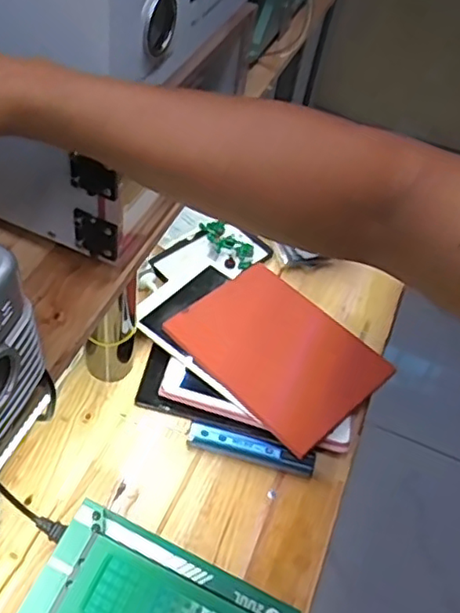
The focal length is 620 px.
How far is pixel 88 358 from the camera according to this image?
0.83m

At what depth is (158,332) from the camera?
0.82 metres

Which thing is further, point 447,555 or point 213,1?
point 447,555

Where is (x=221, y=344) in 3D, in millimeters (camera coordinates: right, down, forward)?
(-14, 47, 817)

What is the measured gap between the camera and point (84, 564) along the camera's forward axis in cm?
54.2

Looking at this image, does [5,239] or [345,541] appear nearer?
[5,239]

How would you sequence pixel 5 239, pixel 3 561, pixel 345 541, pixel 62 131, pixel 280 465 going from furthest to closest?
pixel 345 541 > pixel 280 465 > pixel 3 561 > pixel 5 239 > pixel 62 131

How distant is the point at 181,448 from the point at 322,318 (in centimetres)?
25.9

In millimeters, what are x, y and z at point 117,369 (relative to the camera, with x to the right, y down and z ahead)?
(-151, 83, 821)

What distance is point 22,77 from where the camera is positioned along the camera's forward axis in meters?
0.32

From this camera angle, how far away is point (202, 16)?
48.6 cm

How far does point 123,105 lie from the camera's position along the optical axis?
0.33m

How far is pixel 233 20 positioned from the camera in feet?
1.85

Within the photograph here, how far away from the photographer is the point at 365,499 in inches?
58.42

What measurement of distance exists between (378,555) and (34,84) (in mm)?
1342

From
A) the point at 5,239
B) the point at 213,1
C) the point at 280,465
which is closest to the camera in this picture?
the point at 213,1

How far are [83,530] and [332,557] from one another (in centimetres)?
92.2

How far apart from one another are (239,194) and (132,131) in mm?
73

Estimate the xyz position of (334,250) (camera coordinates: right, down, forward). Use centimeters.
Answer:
(6.5, -3.6, 40.0)

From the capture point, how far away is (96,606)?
523 mm

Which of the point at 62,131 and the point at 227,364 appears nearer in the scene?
the point at 62,131

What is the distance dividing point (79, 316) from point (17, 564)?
31.7 centimetres

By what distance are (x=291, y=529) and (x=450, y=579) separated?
0.85 m
